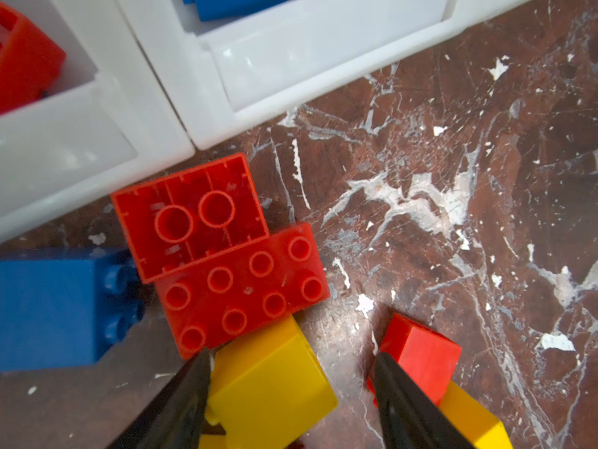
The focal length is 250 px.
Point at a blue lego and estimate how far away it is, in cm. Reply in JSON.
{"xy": [39, 309], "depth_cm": 7.7}
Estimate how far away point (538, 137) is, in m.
0.148
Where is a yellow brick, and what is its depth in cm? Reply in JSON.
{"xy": [271, 395], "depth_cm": 9.1}
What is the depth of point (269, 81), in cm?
8.1
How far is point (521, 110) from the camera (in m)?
0.144
